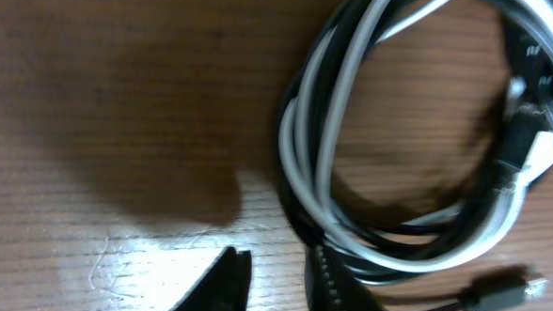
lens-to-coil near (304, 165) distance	3.7in.
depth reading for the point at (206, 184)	4.0in.
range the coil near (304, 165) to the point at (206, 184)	1.3in.
